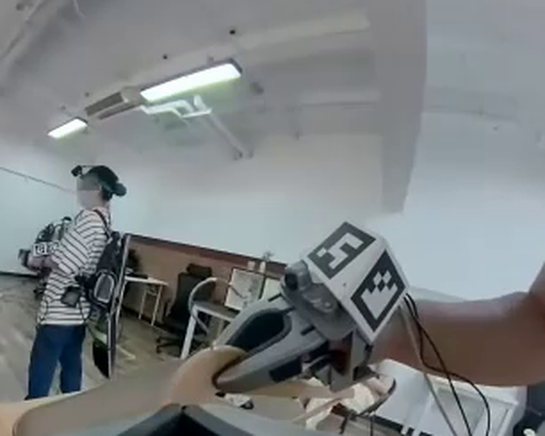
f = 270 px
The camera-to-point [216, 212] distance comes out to 3.8 meters.
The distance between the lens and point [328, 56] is 2.5 meters.
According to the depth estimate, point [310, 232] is 3.3 meters from the camera.
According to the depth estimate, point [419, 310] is 0.3 meters from the camera.
